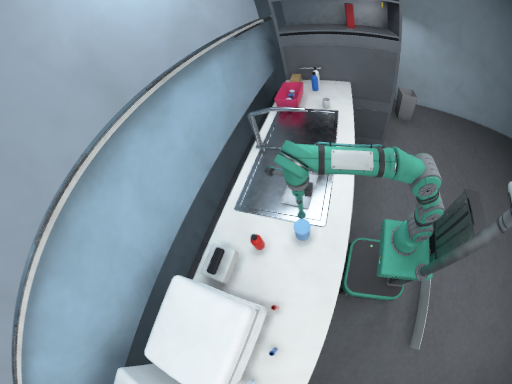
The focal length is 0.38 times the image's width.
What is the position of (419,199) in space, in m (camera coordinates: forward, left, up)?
(0.452, -0.509, -0.023)

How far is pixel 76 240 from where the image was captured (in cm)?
53.5

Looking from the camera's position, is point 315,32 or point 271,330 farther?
point 315,32

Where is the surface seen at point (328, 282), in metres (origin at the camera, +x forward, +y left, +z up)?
(0.785, -0.335, -0.418)

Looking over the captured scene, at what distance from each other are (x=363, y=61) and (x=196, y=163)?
1.866 m

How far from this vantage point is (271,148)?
1.344 m

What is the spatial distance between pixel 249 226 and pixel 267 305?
43.7 cm

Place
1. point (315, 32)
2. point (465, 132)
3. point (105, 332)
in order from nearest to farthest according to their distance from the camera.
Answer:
1. point (105, 332)
2. point (315, 32)
3. point (465, 132)

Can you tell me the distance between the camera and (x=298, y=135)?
136.8cm

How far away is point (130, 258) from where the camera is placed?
2.658 ft

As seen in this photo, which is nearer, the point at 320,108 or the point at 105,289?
the point at 105,289

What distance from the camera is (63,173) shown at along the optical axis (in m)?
0.394

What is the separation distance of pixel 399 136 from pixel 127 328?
3607 mm

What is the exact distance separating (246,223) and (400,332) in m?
1.721

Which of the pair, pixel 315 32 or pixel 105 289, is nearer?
pixel 105 289

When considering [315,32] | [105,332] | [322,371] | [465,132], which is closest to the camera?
[105,332]

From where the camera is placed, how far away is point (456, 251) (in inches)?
15.90

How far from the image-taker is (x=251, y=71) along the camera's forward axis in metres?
1.678

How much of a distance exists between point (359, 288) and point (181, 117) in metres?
1.728

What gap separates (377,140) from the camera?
2.173 m

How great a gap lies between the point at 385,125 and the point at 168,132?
2.364m

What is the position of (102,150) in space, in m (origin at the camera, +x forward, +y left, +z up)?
(0.621, 0.644, 0.174)

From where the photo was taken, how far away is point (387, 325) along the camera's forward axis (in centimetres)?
114.2
